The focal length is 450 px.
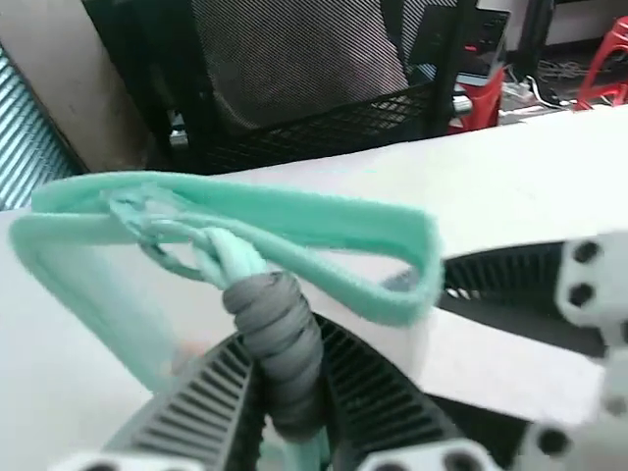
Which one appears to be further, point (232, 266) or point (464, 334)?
point (464, 334)

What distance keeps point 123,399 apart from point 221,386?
0.211 metres

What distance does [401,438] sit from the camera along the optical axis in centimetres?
8.3

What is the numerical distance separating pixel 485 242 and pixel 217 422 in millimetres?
288

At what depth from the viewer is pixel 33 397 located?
281 mm

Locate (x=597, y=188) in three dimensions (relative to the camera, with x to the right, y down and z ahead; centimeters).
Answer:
(23.6, -3.3, 36.0)

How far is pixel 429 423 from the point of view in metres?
0.085

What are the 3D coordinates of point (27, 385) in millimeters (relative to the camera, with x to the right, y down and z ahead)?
(-177, 99, 287)

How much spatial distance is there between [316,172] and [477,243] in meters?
0.147

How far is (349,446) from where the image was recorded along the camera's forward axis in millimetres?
83

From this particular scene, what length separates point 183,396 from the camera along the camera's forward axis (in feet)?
0.316

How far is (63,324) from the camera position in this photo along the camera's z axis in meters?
0.315

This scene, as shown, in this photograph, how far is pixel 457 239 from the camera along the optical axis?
0.335 metres

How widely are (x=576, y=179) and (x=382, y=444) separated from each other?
36.4cm

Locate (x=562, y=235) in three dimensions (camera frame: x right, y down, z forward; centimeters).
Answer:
(19.2, 0.3, 33.3)

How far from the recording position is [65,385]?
0.285m

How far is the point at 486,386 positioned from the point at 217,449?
0.227 metres

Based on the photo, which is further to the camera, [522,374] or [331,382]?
[522,374]

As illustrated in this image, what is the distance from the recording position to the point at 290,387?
0.105m

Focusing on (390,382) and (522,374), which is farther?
(522,374)
